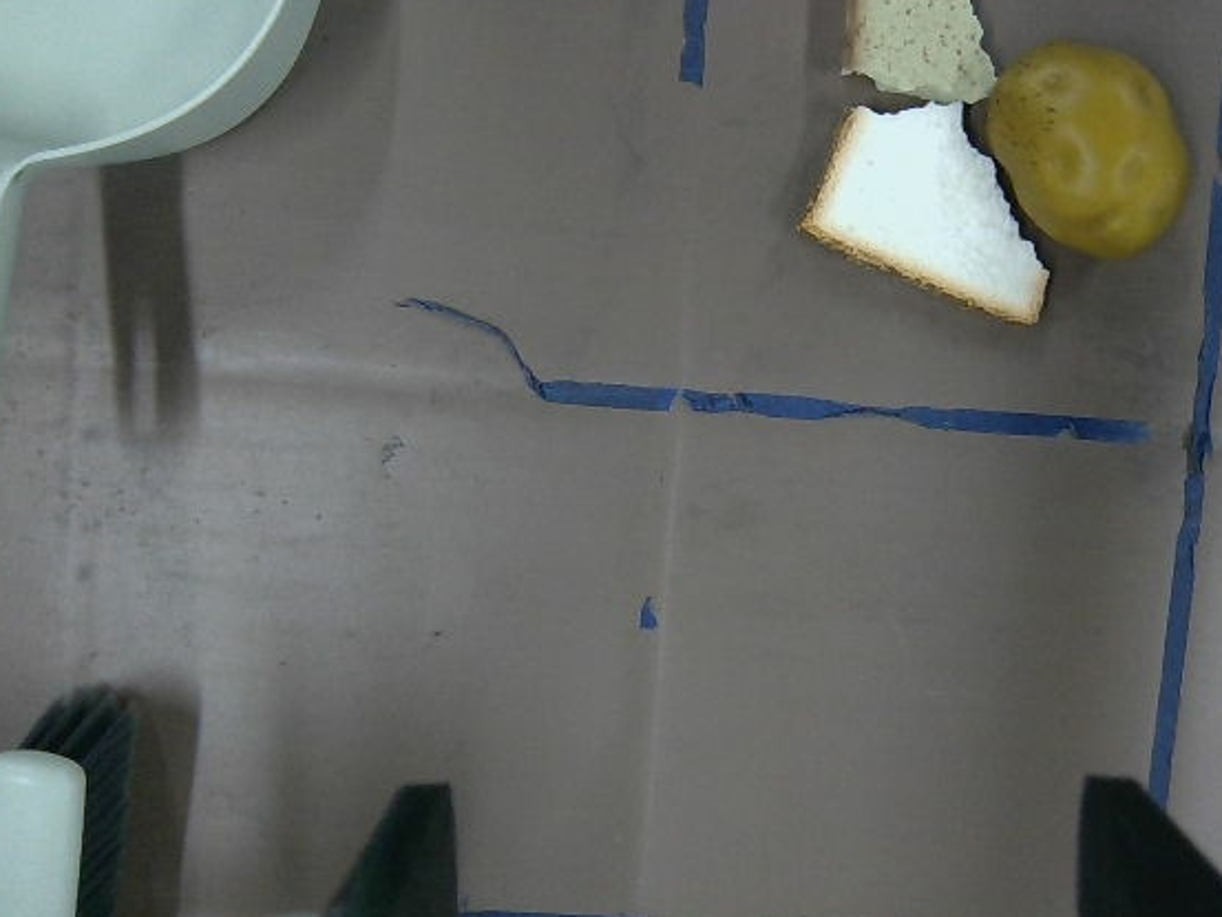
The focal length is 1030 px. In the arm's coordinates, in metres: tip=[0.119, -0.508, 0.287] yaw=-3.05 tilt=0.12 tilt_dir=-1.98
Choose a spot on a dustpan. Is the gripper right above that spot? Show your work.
Dustpan: pixel (140, 25)
Where the gripper would land: (680, 561)
Gap right in the picture: about -0.219 m
Gap up in the picture: about 0.230 m
Picture right, in the arm's axes = (cos(yaw), sin(yaw)) = (cos(-3.05), sin(-3.05)) = (-0.996, -0.091)
Picture up, in the arm's axes = (-sin(yaw), cos(yaw)) = (0.091, -0.996)
Move = gap right * picture right + gap up * picture up = -0.219 * (-0.996, -0.091) + 0.230 * (0.091, -0.996) = (0.239, -0.209) m
Goal = tip + move = (0.119, -0.508) + (0.239, -0.209) = (0.358, -0.717) m
Length of the move = sqrt(0.239^2 + (-0.209)^2) = 0.317 m
Lined up (within 0.02 m)? 0.317 >= 0.02, so no
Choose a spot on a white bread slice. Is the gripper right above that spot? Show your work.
White bread slice: pixel (911, 202)
Where the gripper would land: (680, 561)
Gap right in the picture: about 0.099 m
Gap up in the picture: about 0.152 m
Picture right, in the arm's axes = (cos(yaw), sin(yaw)) = (cos(-3.05), sin(-3.05)) = (-0.996, -0.091)
Picture up, in the arm's axes = (-sin(yaw), cos(yaw)) = (0.091, -0.996)
Move = gap right * picture right + gap up * picture up = 0.099 * (-0.996, -0.091) + 0.152 * (0.091, -0.996) = (-0.085, -0.160) m
Goal = tip + move = (0.119, -0.508) + (-0.085, -0.160) = (0.034, -0.668) m
Length of the move = sqrt((-0.085)^2 + (-0.160)^2) = 0.181 m
Lined up (within 0.02 m)? 0.181 >= 0.02, so no
